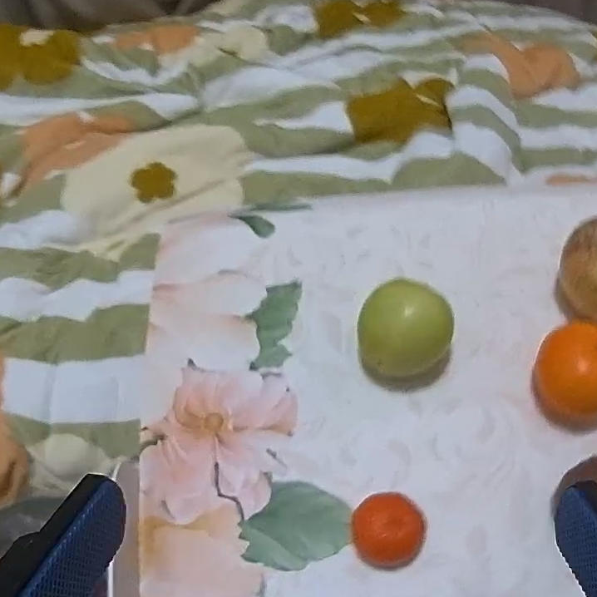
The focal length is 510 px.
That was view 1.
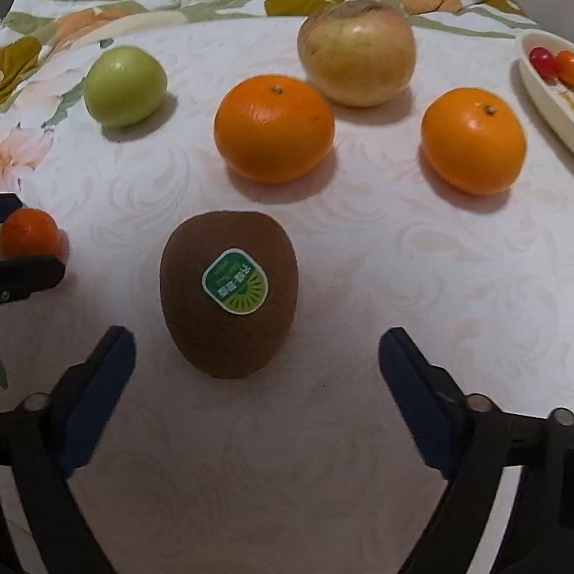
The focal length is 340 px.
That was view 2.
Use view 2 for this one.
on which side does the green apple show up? left
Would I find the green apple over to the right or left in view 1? right
